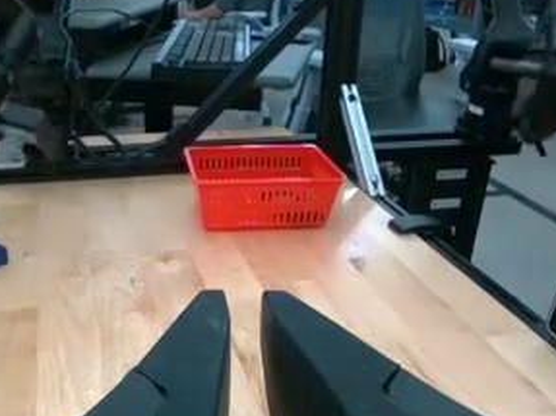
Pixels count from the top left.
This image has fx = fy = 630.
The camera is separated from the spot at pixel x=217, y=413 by 7.0 cm.
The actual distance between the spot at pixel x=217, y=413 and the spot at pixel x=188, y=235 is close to 54.6 cm.
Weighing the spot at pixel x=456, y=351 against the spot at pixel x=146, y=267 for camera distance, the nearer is the spot at pixel x=456, y=351.
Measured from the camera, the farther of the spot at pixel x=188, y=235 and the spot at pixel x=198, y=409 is the spot at pixel x=188, y=235.
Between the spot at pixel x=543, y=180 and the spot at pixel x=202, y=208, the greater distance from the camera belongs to the spot at pixel x=543, y=180.
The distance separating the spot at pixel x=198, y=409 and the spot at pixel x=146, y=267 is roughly 48.9 cm.
